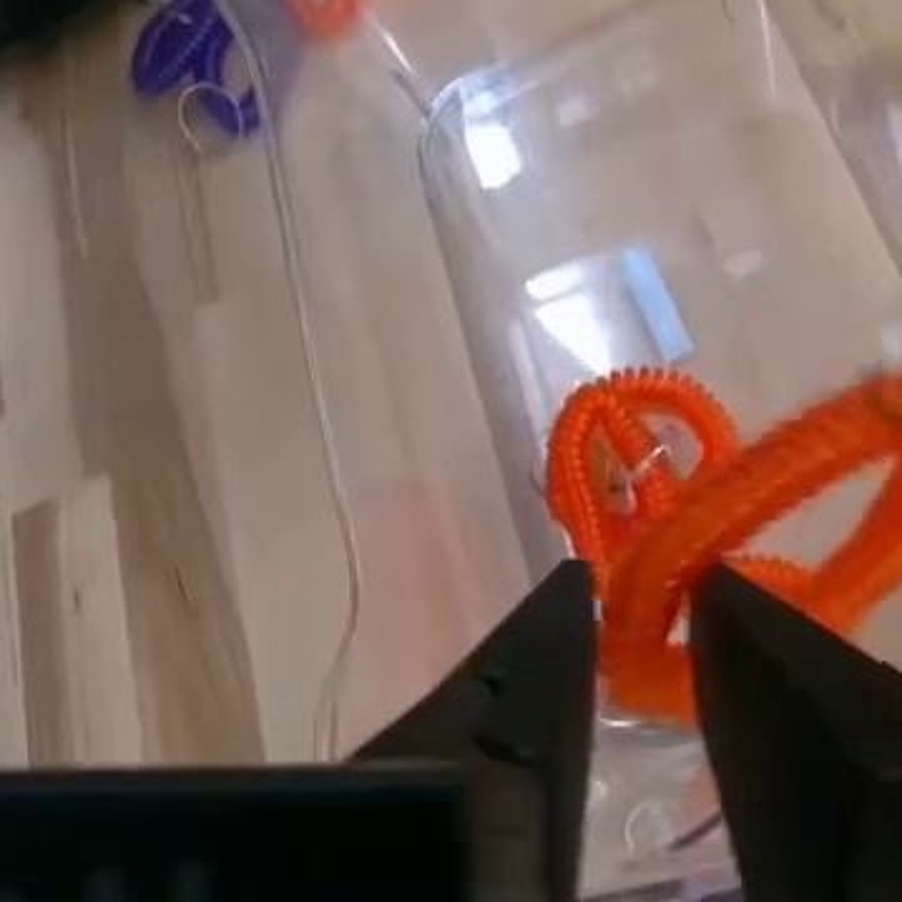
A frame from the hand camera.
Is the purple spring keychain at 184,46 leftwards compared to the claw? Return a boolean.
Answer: true
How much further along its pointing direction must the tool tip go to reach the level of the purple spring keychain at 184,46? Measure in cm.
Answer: 26.4
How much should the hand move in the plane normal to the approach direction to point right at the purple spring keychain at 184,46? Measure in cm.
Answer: 16.2 left and 9.4 up
